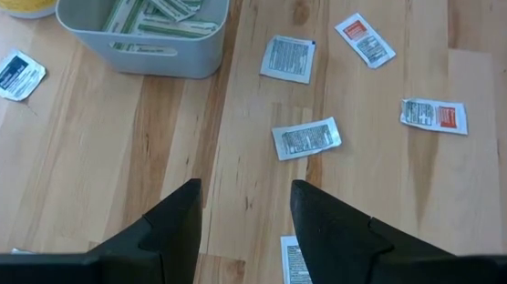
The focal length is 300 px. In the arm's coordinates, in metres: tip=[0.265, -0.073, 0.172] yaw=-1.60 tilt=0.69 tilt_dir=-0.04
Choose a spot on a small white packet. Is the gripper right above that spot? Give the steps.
Small white packet: at (356, 31)
Going straight down, the gripper lands at: (234, 226)
Gap right in the picture ≈ 0.130 m
Gap up in the picture ≈ 0.198 m
Picture right, in the arm's axes = (cos(yaw), sin(yaw)) = (cos(-1.60), sin(-1.60)) = (-0.029, -1.000)
Picture up, in the arm's axes = (-sin(yaw), cos(yaw)) = (1.000, -0.029)
Move = gap right × picture right + gap up × picture up = 0.130 × (-0.029, -1.000) + 0.198 × (1.000, -0.029) = (0.194, -0.136) m
Goal = tip + move = (0.265, -0.073) + (0.194, -0.136) = (0.459, -0.209) m
Length of the move = √(0.194² + (-0.136)²) = 0.237 m
Lined up (within 0.02 m)? 0.237 ≥ 0.02, so no
